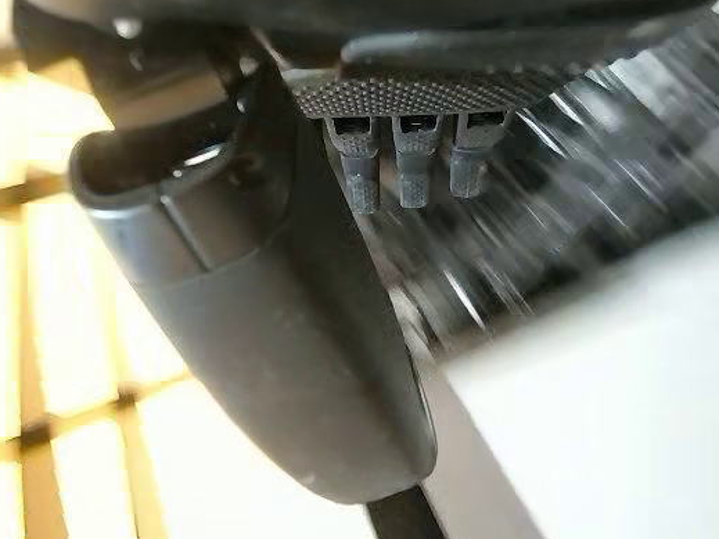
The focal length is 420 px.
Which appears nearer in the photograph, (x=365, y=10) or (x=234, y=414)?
(x=365, y=10)

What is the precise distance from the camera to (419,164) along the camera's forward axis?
144 millimetres

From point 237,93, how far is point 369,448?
2.44 inches

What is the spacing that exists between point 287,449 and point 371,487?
2.4 centimetres

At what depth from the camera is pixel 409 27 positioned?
1.84 inches

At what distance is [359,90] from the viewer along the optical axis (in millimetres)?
69

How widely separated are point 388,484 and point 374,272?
0.047 meters

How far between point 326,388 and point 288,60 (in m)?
0.046

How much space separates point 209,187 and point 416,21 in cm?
2.9

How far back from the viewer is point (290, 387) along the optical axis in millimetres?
64

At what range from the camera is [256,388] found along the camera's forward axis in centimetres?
6.3

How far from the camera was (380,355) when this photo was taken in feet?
0.227

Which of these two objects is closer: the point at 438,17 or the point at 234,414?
the point at 438,17

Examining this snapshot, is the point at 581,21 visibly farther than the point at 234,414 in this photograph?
No

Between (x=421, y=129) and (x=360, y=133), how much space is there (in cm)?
1.9

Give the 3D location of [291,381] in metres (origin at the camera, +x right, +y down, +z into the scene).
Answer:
(-0.010, 0.017, 0.063)

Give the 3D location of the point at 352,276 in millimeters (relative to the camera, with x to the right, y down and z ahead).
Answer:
(-1, 1, 63)

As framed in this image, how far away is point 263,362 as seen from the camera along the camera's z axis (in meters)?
0.060

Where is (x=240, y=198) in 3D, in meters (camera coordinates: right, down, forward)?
(-0.013, -0.008, 0.048)

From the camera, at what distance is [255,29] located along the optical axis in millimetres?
47

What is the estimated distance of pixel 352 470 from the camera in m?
0.079
